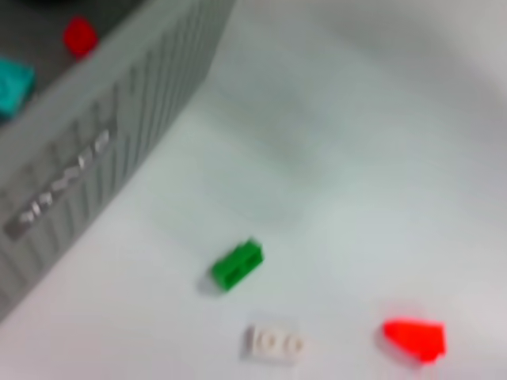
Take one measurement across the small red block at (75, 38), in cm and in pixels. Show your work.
Physical size ≈ 2.0 cm
Opposite edges: (67, 46), (92, 26)
Apparent size = √((92 - 67)² + (46 - 26)²) = 32 px
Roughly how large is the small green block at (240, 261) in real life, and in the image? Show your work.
Physical size ≈ 3.2 cm
Opposite edges: (216, 281), (260, 246)
Apparent size = √((260 - 216)² + (281 - 246)²) = 56 px
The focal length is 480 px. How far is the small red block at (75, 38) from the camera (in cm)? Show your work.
Depth = focal length × physical size / apparent size = 480 × 2.0 / 32 = 30.0 cm
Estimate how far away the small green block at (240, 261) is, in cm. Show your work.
Depth = focal length × physical size / apparent size = 480 × 3.2 / 56 = 27.4 cm
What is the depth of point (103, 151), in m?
0.192
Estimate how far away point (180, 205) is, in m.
0.291
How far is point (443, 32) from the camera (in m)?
0.415
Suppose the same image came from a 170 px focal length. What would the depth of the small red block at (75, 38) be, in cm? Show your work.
Depth = focal length × physical size / apparent size = 170 × 2.0 / 32 = 10.6 cm
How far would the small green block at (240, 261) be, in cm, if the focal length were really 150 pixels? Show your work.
Depth = focal length × physical size / apparent size = 150 × 3.2 / 56 = 8.6 cm
